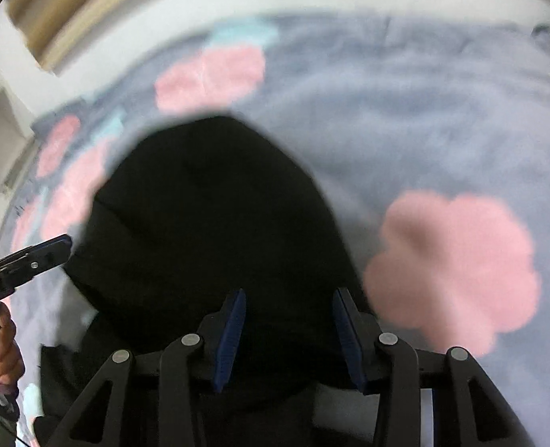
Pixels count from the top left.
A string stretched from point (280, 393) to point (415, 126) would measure 244 millimetres.
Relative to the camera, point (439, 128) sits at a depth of 186 millimetres.
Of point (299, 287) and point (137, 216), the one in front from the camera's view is point (299, 287).
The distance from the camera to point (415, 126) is 195 millimetres.
